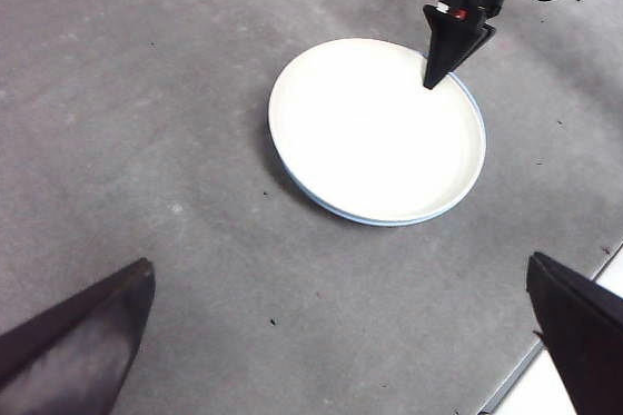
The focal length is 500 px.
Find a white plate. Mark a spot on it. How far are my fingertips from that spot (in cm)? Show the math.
Where the fingertips would meet: at (347, 269), depth ≈ 12.3 cm
White plate: at (383, 148), depth ≈ 49.7 cm
Ahead = object depth - fingertip depth = 49.7 - 12.3 = 37.4 cm
Right of the fingertips ≈ 3.8 cm
Down from the fingertips ≈ -3.0 cm
Distance = √(ahead² + right² + down²) = √(37.4² + 3.8² + (-3.0)²) = 37.7 cm
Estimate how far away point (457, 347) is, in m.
0.413
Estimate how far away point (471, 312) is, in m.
0.432
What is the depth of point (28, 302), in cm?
39.3
